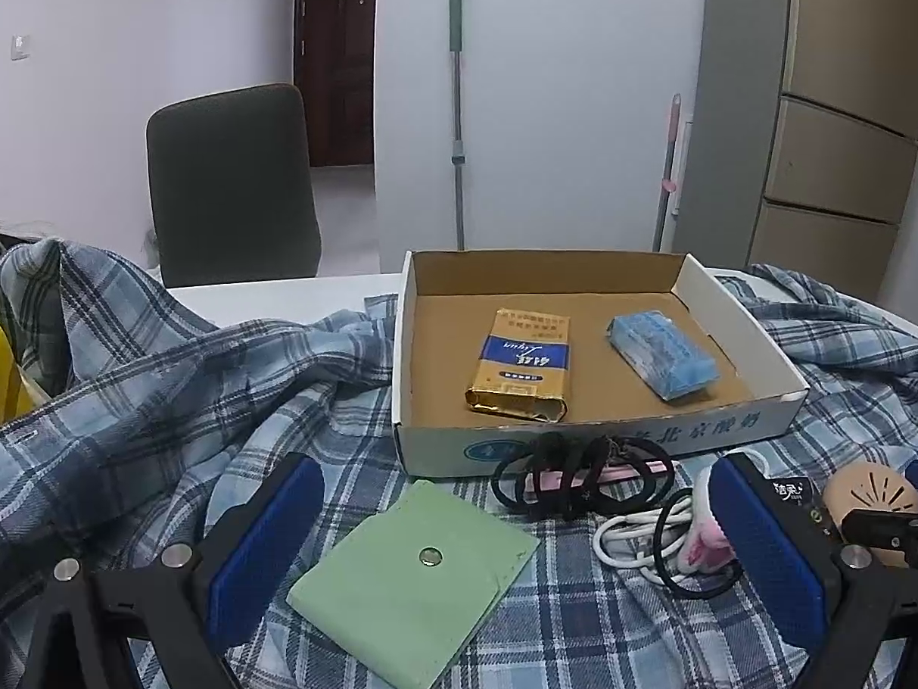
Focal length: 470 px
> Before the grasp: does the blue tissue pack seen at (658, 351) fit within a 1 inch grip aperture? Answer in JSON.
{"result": false}
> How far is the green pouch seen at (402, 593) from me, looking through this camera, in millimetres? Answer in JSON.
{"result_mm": 161}
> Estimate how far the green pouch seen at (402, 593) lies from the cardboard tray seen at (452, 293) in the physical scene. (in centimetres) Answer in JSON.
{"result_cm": 25.1}
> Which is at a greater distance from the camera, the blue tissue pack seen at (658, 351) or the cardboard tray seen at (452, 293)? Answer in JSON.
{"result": "cardboard tray"}
